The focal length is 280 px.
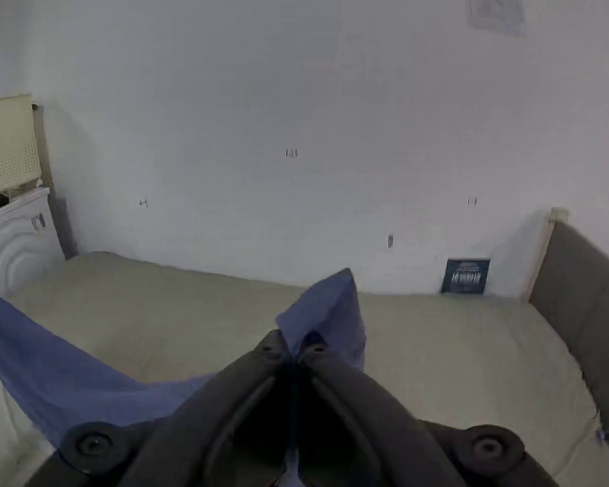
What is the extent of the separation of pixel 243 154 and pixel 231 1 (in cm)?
53.5

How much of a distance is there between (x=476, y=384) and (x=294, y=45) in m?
1.082

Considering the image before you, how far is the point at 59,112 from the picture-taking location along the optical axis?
0.938 metres

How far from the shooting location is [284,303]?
0.949m

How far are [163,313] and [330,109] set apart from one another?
848 millimetres

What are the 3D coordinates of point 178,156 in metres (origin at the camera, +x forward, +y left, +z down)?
(0.942, 0.468, -0.312)

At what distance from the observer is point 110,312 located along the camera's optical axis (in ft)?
2.669

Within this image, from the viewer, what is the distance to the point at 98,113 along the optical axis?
2.990 feet

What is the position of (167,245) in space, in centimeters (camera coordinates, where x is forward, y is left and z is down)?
(112.6, 58.5, 2.1)

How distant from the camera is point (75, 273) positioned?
0.989 meters

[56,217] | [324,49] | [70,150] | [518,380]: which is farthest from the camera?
[56,217]

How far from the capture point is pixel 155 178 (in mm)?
999

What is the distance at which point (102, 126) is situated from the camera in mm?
936

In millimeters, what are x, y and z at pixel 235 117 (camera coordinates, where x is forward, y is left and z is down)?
(846, 228, -412)

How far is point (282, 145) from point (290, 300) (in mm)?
522

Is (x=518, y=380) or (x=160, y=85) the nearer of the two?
(x=518, y=380)

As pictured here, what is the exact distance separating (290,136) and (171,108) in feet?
1.501

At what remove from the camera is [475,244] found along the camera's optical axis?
902mm

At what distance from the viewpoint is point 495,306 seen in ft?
2.794

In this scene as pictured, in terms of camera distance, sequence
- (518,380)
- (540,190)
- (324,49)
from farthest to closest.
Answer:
(540,190), (324,49), (518,380)

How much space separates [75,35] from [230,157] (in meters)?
1.020

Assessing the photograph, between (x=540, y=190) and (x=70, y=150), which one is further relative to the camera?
(x=70, y=150)

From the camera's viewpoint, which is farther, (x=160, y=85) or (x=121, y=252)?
(x=121, y=252)
